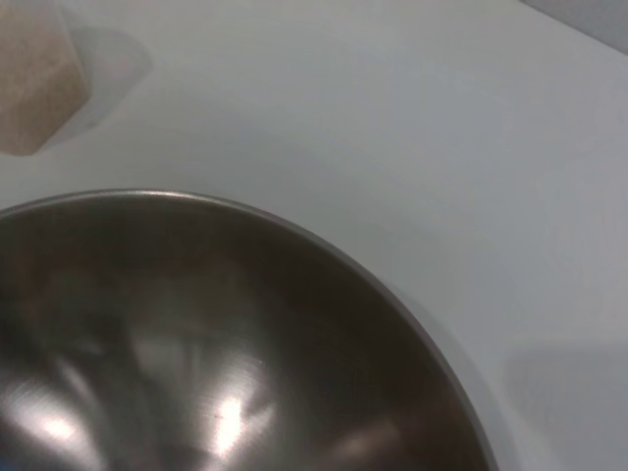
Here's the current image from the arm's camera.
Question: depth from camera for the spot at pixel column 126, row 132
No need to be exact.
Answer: 316 millimeters

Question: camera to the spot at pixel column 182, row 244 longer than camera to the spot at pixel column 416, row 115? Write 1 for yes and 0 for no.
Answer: 0

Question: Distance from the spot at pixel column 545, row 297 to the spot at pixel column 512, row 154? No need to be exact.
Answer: 82 millimeters

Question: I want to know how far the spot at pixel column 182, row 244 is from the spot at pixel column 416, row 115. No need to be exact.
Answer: 156 millimeters

